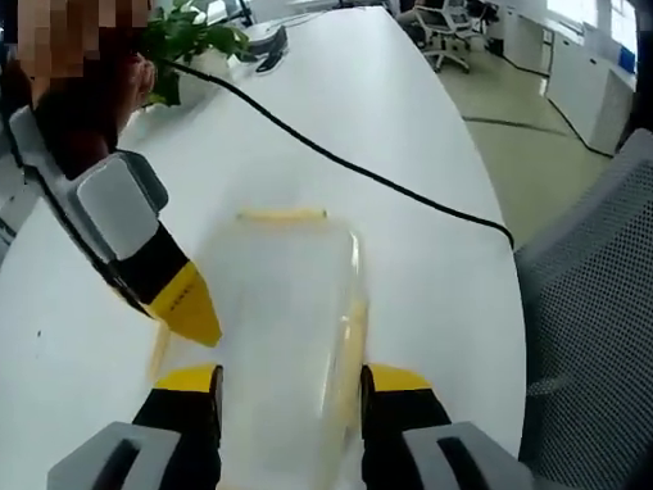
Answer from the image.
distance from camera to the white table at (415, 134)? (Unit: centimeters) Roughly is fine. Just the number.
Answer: 32
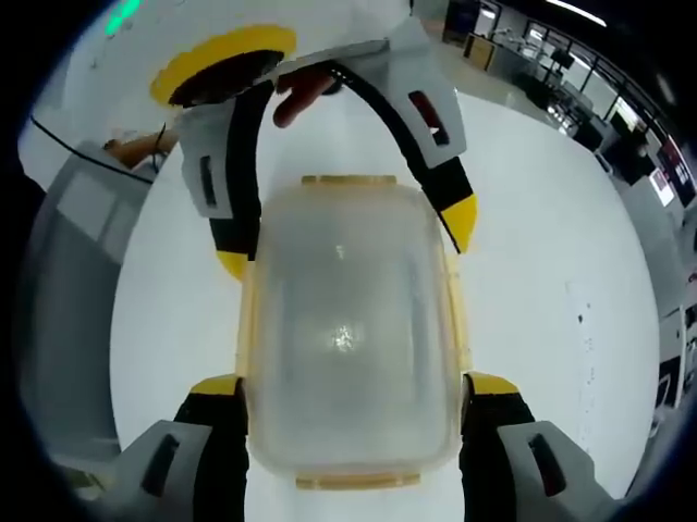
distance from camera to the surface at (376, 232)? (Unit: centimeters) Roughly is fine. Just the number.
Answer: 19
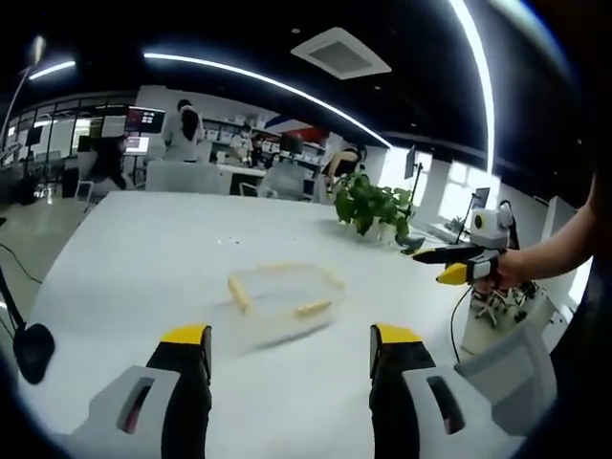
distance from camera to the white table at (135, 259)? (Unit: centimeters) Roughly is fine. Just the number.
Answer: 33
